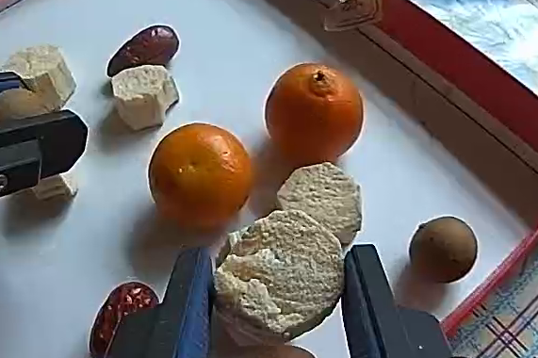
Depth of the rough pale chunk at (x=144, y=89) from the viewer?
21.5 cm
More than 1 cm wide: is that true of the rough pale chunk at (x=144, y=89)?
Yes
